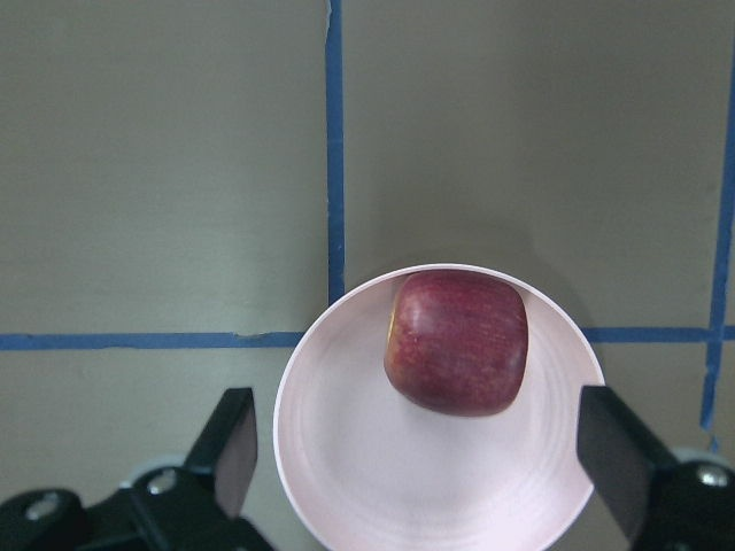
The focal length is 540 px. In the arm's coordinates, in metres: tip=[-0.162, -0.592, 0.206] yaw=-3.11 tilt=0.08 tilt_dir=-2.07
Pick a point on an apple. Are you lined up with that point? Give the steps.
Apple: at (457, 333)
Spot straight below the gripper: (395, 321)
Gap right in the image ≈ 0.029 m
Gap up in the image ≈ -0.004 m
Image right, in the arm's axes = (cos(yaw), sin(yaw)) = (cos(-3.11), sin(-3.11)) = (-1.000, -0.032)
Image up, in the arm's axes = (-sin(yaw), cos(yaw)) = (0.032, -1.000)
Move = gap right × image right + gap up × image up = 0.029 × (-1.000, -0.032) + (-0.004) × (0.032, -1.000) = (-0.029, 0.003) m
Target = tip + move = (-0.162, -0.592) + (-0.029, 0.003) = (-0.191, -0.589) m
Length of the move = √((-0.029)² + 0.003²) = 0.029 m
Lined up (within 0.02 m)? 0.029 ≥ 0.02, so no
